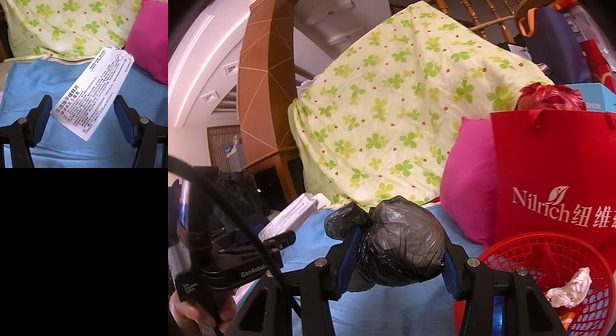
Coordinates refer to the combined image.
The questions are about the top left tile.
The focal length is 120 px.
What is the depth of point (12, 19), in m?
0.777
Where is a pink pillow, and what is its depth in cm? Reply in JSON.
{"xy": [158, 43], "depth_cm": 40.1}
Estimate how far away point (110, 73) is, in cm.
11.8
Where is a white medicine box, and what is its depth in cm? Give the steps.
Pixel: (92, 94)
Opposite edges: (79, 76), (113, 102)
Size in pixels = √((113 - 79)² + (102 - 76)²) = 43 px
Actual size ≈ 4.2 cm
Distance from the camera = focal length · actual size / size in pixels = 120 · 4.2 / 43 = 11.7 cm
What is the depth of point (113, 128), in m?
0.307
